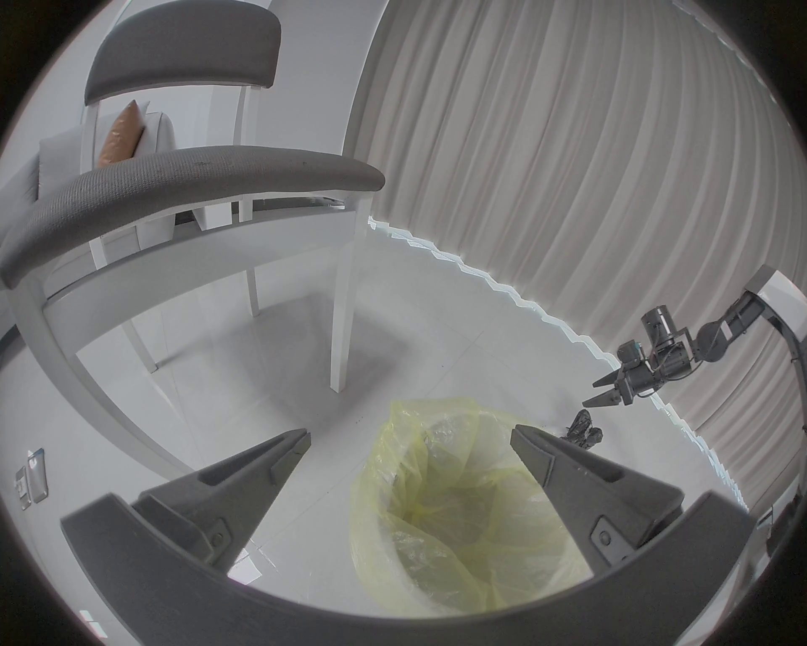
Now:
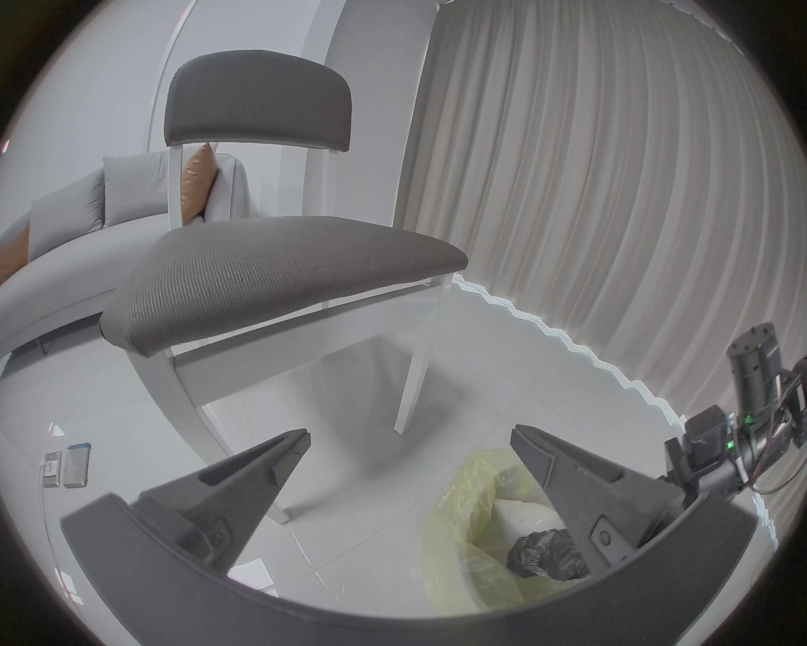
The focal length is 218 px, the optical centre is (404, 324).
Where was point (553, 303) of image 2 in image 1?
[501, 259]
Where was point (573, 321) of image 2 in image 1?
[522, 277]
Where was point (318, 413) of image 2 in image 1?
[249, 376]
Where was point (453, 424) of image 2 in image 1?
[394, 379]
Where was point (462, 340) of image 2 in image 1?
[407, 294]
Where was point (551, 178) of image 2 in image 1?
[505, 134]
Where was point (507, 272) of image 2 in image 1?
[456, 227]
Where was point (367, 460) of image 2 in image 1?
[301, 423]
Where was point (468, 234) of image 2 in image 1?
[417, 187]
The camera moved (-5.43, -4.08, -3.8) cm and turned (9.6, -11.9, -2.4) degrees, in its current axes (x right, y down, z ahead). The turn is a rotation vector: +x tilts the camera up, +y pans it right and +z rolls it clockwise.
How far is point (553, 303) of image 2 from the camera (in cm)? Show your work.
Same point in image 1: (501, 259)
Lens distortion: too large to triangulate
Estimated depth: about 116.9 cm
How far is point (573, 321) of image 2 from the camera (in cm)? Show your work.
Same point in image 1: (522, 277)
Lens distortion: too large to triangulate
Estimated depth: about 109.5 cm
